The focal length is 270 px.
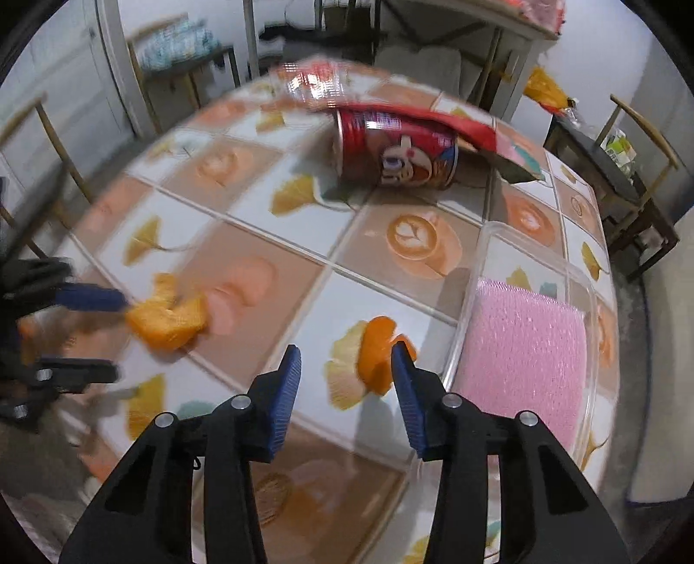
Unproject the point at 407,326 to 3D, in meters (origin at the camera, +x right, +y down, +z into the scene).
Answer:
(0.040, 0.025, 0.163)

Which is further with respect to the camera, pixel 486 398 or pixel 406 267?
pixel 406 267

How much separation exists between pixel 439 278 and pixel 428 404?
117 millimetres

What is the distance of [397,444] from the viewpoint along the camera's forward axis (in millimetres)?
129

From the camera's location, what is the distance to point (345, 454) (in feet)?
0.41

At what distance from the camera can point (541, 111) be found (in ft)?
3.11

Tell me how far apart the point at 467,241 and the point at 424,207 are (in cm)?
4.5

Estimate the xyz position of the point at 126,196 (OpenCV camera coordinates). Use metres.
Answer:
(-0.233, -0.097, 0.202)

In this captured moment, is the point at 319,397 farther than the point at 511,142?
No

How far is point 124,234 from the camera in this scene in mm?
181

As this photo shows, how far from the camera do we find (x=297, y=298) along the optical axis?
167 millimetres

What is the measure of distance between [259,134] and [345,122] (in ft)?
0.47

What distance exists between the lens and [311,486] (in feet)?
0.38

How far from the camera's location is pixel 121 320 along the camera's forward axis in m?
0.15

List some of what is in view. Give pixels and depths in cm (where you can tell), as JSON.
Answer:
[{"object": "red can", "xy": [397, 156], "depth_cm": 17.2}, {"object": "clear tray", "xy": [577, 278]}, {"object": "red wrapper", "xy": [438, 119], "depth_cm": 16.0}, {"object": "small orange peel", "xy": [380, 347], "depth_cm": 15.5}]

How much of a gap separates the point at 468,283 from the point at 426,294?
0.04m

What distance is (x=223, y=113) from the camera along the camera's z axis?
27.9cm

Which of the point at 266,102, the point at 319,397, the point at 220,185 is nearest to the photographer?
the point at 319,397
